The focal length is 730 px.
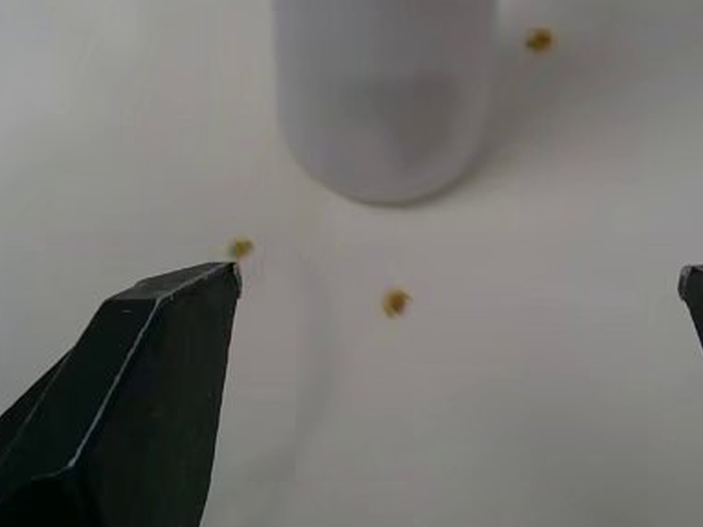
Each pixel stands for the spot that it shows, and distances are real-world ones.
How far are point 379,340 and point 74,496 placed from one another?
0.186 m

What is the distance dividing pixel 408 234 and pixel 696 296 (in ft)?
0.536

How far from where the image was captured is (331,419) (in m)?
0.234

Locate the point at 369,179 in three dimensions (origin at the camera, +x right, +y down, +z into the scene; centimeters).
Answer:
(0.7, -3.0, 25.8)

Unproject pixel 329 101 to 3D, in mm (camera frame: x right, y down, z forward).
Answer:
(-7, -55, 243)

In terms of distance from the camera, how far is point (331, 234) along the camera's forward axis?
0.844ft

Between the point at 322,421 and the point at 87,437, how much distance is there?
0.573ft

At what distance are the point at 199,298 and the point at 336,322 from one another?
158 millimetres

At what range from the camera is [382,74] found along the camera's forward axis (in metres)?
0.227

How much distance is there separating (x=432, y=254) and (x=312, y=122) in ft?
0.205

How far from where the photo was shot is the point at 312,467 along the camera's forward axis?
0.228m

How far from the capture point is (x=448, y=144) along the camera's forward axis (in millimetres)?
259

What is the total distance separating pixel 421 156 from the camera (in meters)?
0.257

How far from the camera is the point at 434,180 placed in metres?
0.263

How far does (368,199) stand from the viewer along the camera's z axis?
261 mm

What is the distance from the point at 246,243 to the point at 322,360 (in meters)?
0.049

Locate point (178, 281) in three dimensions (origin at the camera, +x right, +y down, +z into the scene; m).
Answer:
(-0.021, 0.002, 0.091)

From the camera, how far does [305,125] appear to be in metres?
0.255
